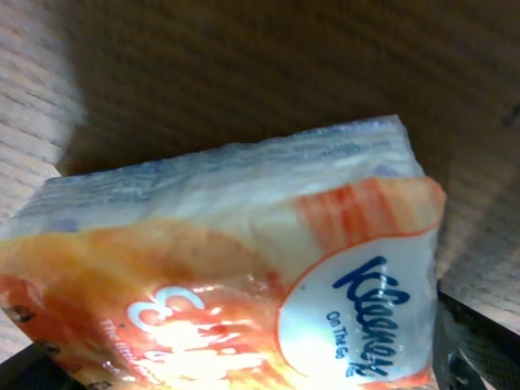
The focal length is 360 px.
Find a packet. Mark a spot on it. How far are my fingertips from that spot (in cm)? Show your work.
Where the fingertips would meet: at (256, 329), depth ≈ 9.5 cm
Packet: at (212, 273), depth ≈ 5.6 cm
Ahead = object depth - fingertip depth = 5.6 - 9.5 = -3.9 cm
Right of the fingertips ≈ -0.7 cm
Down from the fingertips ≈ -2.3 cm
Distance = sqrt(ahead^2 + right^2 + down^2) = sqrt((-3.9)^2 + (-0.7)^2 + (-2.3)^2) = 4.6 cm
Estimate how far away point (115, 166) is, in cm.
7.8
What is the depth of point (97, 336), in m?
0.064
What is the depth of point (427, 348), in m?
0.067
